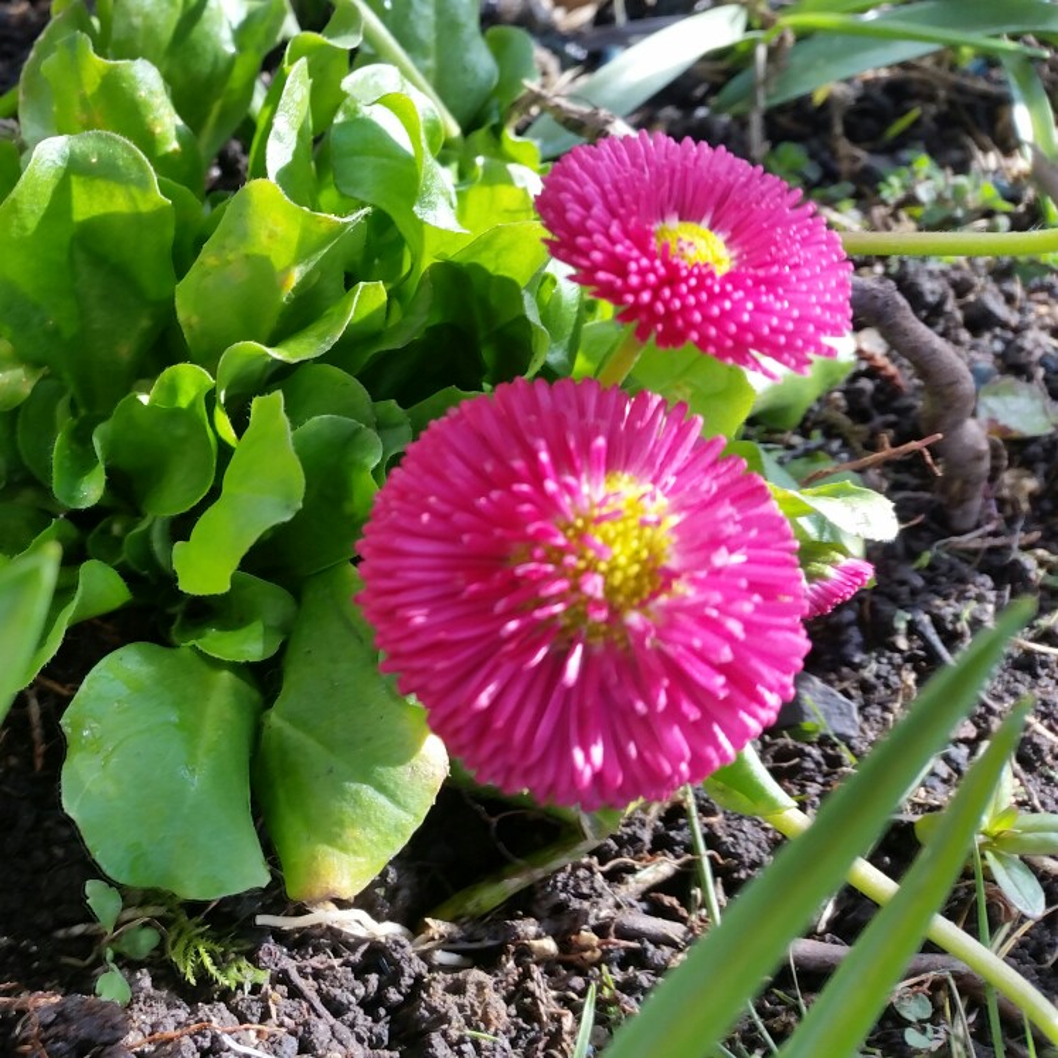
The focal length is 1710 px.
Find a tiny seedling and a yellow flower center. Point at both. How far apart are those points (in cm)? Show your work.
Tiny seedling: at (116, 939), depth: about 18.4 cm
Yellow flower center: at (613, 554), depth: about 15.9 cm
Difference across the image: about 6.7 cm
Depth difference = 18.4 - 15.9 = 2.5 cm
Total distance = sqrt(difference across the image^2 + depth difference^2) = sqrt(6.7^2 + 2.5^2) = 7.2 cm
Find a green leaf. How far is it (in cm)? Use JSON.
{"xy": [342, 751], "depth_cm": 18.4}
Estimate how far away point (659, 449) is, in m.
0.166
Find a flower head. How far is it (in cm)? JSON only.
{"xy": [584, 592], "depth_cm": 15.6}
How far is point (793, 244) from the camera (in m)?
0.185
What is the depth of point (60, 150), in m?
0.186
